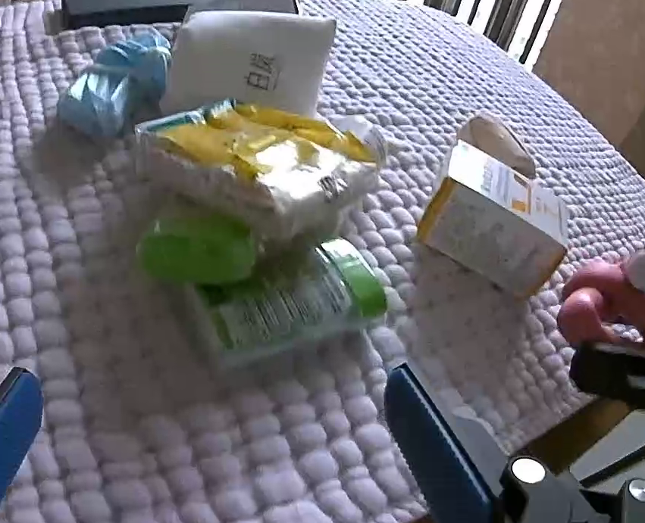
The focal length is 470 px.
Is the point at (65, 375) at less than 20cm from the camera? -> yes
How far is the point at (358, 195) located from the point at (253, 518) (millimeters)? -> around 109mm
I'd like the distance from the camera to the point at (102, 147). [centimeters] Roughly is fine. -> around 19cm
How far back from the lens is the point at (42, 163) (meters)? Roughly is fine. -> around 0.18m
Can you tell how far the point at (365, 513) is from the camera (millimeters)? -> around 127mm
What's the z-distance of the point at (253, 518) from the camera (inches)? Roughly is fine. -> around 5in
